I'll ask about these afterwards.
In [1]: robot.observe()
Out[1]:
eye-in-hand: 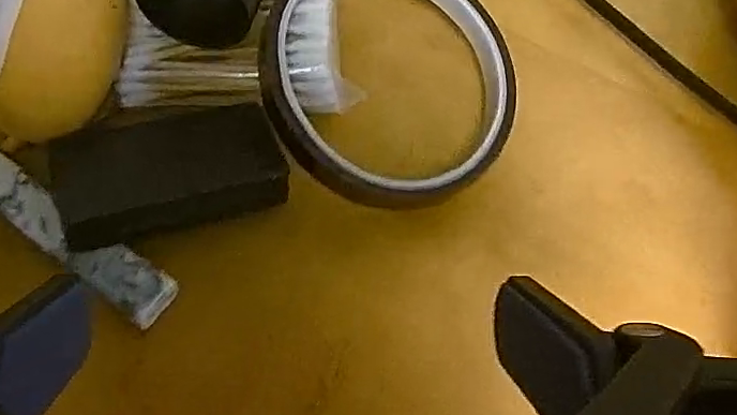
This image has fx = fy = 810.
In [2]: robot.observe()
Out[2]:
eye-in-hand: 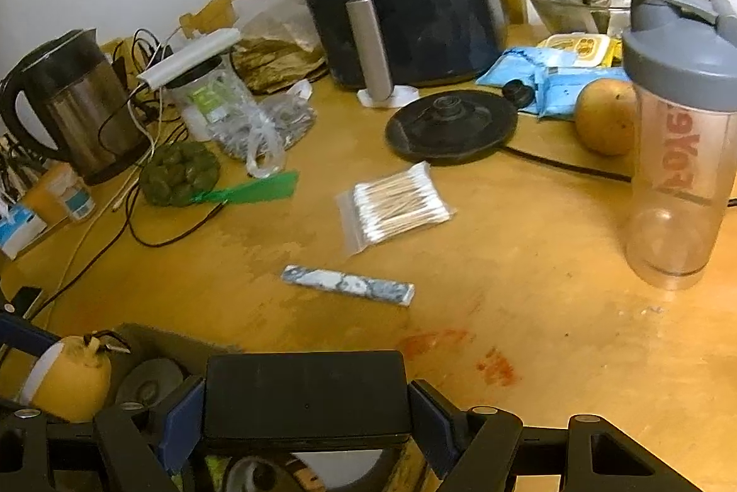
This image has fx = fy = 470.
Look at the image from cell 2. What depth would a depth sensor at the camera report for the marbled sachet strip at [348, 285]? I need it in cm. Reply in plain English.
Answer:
The depth is 37.2 cm.
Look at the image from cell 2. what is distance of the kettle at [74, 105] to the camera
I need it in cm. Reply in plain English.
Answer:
The depth is 68.9 cm.
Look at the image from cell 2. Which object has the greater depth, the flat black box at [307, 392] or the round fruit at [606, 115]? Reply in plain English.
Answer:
The round fruit is deeper.
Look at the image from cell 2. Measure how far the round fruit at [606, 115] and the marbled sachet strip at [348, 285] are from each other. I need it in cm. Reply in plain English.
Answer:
Straight line: 27.9 cm.
